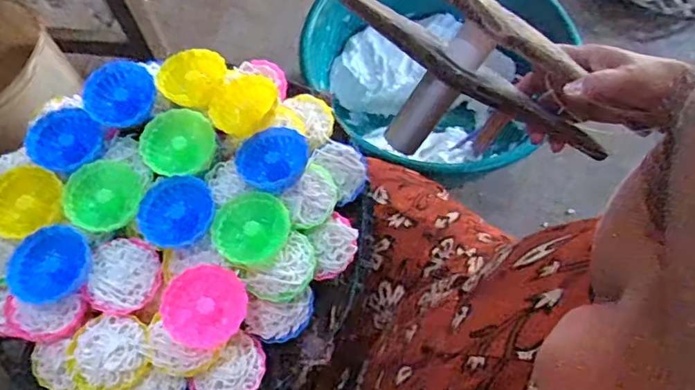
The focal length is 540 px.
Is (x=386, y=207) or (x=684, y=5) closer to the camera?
(x=386, y=207)

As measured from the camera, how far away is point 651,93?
418 millimetres

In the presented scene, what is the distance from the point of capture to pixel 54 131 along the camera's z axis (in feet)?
1.518

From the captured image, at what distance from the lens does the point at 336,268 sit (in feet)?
1.493

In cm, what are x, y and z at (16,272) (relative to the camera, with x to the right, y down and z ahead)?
(-25.5, 5.9, 41.3)

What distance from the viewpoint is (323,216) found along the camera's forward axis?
0.456 meters

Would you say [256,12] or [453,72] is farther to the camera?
[256,12]

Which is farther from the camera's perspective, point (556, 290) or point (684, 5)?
point (684, 5)

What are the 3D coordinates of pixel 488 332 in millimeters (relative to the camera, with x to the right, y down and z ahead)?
(92, 90, 351)

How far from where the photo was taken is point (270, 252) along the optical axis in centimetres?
42.9

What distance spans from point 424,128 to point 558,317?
0.706 feet

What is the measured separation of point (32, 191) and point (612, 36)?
102.8 cm

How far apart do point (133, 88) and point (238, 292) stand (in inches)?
8.41

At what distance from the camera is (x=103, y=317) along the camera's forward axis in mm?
426

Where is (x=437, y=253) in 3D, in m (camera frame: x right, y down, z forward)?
(0.107, 0.069, 0.638)

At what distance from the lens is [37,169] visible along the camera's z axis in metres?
0.444

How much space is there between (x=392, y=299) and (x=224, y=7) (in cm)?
74.4

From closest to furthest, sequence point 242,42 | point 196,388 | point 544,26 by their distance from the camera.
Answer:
point 196,388
point 544,26
point 242,42

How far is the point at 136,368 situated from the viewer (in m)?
0.409

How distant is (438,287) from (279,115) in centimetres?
23.2

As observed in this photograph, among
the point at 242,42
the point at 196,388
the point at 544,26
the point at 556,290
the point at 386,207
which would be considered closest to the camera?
the point at 556,290

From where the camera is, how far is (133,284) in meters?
0.430

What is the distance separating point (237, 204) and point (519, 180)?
599mm
